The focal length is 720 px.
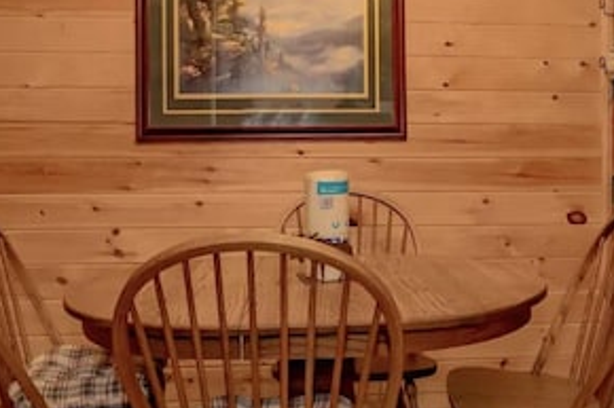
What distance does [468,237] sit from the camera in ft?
9.38

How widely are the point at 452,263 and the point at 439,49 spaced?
104cm

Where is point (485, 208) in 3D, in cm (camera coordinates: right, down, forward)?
(73, 1, 286)

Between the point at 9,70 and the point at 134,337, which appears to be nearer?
the point at 134,337

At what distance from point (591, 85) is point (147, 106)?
5.84 feet

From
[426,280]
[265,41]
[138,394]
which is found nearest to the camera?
[138,394]

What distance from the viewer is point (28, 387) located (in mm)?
1768

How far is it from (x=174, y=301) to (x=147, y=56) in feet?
4.52

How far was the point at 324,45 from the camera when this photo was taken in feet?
9.06

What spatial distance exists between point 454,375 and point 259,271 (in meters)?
0.63

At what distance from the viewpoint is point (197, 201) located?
112 inches

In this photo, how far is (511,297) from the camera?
166 centimetres

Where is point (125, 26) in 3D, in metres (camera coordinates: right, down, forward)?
(-0.69, -0.69, 2.77)

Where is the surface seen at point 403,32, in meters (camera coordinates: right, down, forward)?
(0.38, -0.68, 2.77)

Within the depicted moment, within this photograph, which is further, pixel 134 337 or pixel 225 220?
pixel 225 220

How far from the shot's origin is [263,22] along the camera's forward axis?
2.75 meters

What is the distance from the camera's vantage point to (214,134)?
9.20ft

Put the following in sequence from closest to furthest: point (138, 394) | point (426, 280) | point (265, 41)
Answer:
point (138, 394) → point (426, 280) → point (265, 41)

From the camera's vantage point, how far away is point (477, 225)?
9.38 ft

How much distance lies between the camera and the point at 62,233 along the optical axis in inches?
112

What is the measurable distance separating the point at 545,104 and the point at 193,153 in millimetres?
1421

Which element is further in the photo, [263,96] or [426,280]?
[263,96]

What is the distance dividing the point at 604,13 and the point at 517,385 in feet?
5.33
